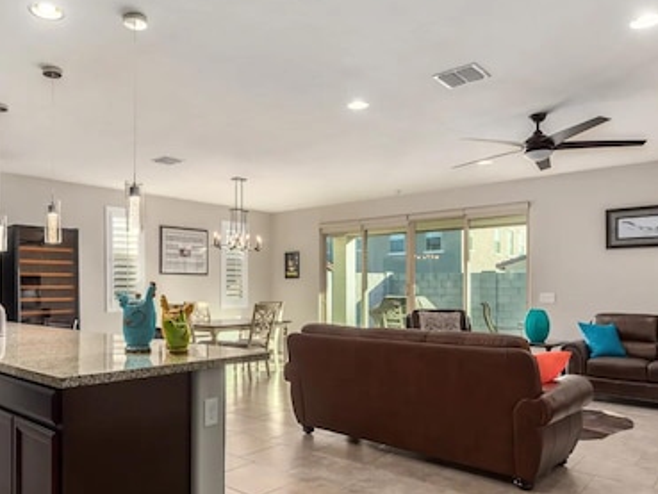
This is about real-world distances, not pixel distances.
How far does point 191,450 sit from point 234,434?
2.16 meters

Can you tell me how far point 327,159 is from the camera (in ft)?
21.0

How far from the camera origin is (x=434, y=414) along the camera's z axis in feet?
12.5

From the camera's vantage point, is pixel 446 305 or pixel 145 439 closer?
pixel 145 439

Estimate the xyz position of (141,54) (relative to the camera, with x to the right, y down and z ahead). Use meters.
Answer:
(-1.17, -1.19, 3.38)

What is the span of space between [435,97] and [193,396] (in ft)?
9.92

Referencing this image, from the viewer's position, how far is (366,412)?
13.7ft

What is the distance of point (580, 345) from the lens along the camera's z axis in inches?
261

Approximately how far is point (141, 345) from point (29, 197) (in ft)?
16.3

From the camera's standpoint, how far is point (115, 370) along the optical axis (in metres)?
2.05

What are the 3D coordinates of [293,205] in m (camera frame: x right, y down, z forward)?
(-0.67, -0.71, 9.86)

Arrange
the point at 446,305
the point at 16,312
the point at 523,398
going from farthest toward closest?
the point at 446,305 → the point at 16,312 → the point at 523,398

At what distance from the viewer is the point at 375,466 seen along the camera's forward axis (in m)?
3.83

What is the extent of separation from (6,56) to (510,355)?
362cm

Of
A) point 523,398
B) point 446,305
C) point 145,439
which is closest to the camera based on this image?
point 145,439

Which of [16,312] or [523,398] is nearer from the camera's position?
[523,398]

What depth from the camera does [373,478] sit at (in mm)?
3574

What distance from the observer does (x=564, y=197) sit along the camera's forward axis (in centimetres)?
765

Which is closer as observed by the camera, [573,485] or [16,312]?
[573,485]

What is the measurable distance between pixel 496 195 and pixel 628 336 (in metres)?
2.43

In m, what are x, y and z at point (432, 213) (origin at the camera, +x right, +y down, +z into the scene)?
(1.50, -0.49, 8.70)

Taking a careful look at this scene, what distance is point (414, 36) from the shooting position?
3375 millimetres

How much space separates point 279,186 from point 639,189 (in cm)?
441
